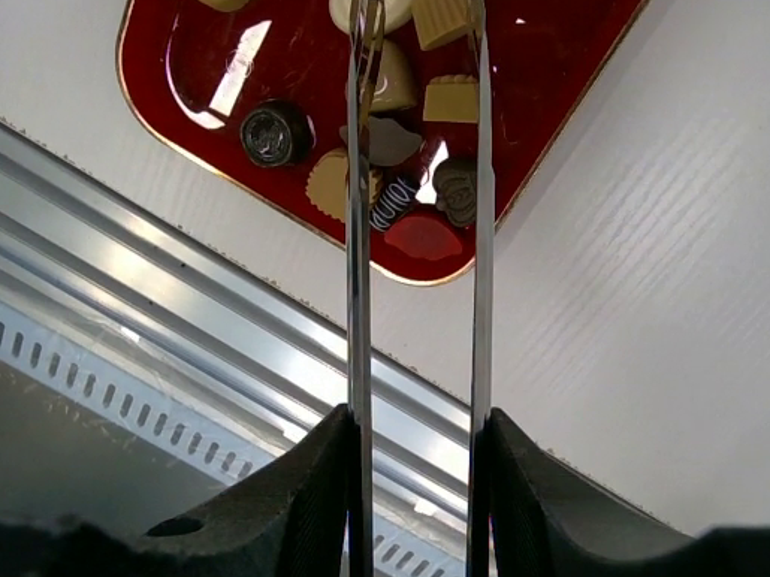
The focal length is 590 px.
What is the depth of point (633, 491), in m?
0.312
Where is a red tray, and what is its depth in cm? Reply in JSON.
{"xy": [555, 38], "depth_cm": 22.1}
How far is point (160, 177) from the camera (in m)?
0.270
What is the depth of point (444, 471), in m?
0.323
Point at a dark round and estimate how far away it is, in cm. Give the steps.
Position in the image: (275, 130)
Edge pixels: (243, 142), (308, 125)
Apparent size = √((308 − 243)² + (142 − 125)²) = 67 px
Real size ≈ 2.8 cm
Depth = focal length × real size ÷ apparent size = 590 × 2.8 ÷ 67 = 24.7 cm
